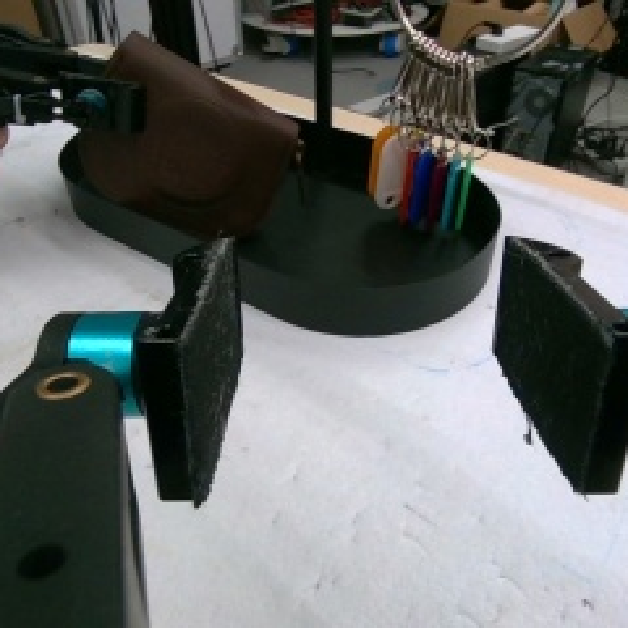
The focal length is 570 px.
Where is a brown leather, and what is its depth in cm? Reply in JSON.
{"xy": [194, 171], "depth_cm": 30.8}
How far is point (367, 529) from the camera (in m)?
0.200
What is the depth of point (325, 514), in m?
0.205
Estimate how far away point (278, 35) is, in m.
2.790
